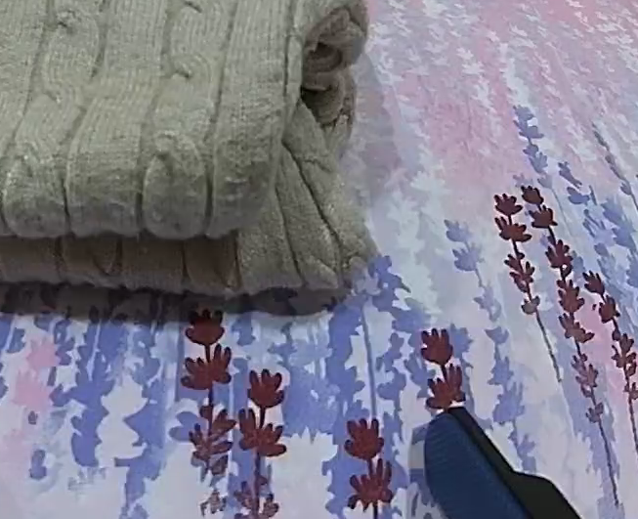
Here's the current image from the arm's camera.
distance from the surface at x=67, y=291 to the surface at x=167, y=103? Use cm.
roughly 5.2cm
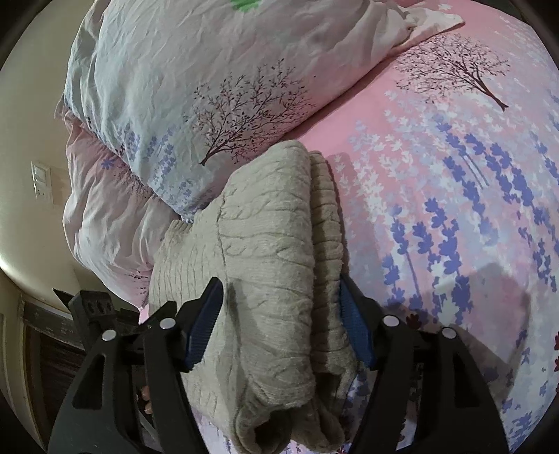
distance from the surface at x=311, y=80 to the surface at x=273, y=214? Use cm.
roughly 12.4cm
